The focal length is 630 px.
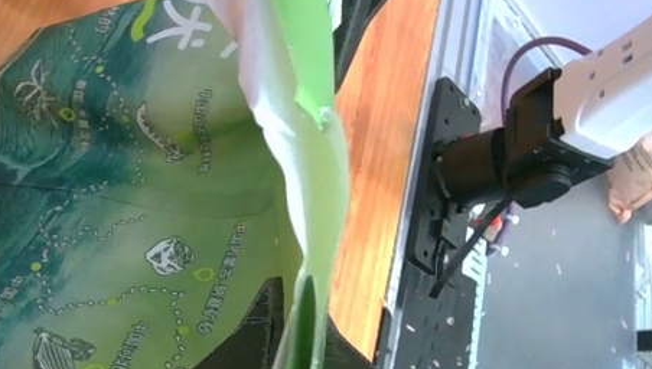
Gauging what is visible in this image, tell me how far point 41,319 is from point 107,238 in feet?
0.100

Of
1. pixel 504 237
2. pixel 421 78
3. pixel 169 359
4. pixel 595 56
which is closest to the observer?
pixel 169 359

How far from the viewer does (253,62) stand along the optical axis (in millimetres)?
97

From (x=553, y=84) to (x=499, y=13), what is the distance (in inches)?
12.18

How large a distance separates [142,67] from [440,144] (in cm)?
41.4

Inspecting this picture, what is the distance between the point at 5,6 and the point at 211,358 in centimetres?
30.1

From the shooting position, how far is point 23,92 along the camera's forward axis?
214mm

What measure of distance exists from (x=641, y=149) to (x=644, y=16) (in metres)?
0.183

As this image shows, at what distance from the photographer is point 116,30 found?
0.213m

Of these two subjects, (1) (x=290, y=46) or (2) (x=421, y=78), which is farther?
(2) (x=421, y=78)

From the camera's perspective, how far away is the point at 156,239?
18.0cm

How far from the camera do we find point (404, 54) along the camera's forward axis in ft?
1.951

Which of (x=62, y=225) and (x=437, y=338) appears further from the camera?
(x=437, y=338)

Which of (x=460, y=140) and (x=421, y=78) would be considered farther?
(x=421, y=78)

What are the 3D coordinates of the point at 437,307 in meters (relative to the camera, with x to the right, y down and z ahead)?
(0.096, 0.107, 0.540)

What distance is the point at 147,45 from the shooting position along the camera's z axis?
0.206 m

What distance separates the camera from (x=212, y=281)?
0.168 m

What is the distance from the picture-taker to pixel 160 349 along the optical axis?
155 millimetres

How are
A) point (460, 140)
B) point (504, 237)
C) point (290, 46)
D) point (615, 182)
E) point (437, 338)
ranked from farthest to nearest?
point (615, 182) → point (504, 237) → point (460, 140) → point (437, 338) → point (290, 46)

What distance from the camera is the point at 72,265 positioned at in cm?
17.4

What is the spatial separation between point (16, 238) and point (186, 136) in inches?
2.36

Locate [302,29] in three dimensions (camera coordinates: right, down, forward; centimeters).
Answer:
(-0.4, -2.3, 9.6)

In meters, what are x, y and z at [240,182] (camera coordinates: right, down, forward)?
(-0.026, -0.001, 0.185)
